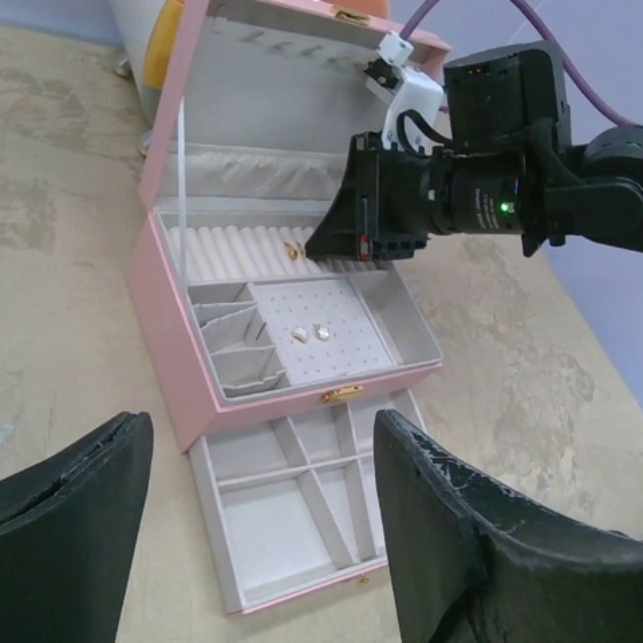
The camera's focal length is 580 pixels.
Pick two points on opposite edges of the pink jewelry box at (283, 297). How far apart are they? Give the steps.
Real size ≈ 24.4 cm
Endpoints: (139, 316), (402, 282)
Size in the image = √((402 - 139)² + (316 - 282)²) = 265 px
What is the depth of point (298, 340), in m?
0.455
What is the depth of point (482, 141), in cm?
37.3
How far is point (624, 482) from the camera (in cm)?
68.0
